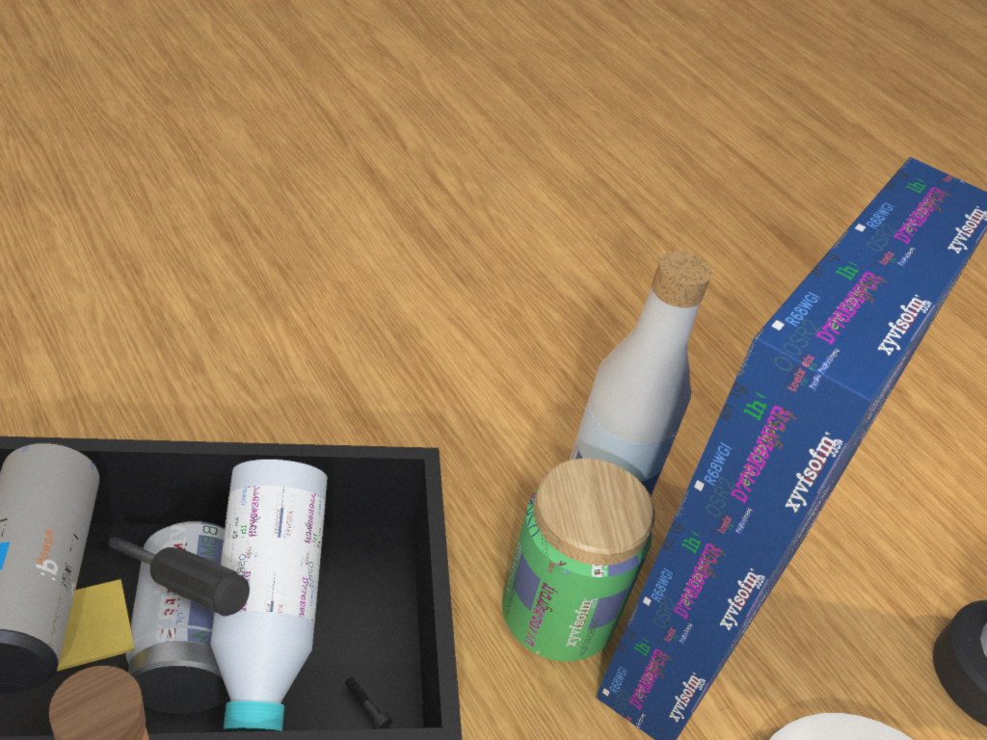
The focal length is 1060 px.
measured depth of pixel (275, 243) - 92 centimeters
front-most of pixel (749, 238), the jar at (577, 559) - the jar at (577, 559)
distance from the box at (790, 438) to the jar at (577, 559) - 18 centimeters
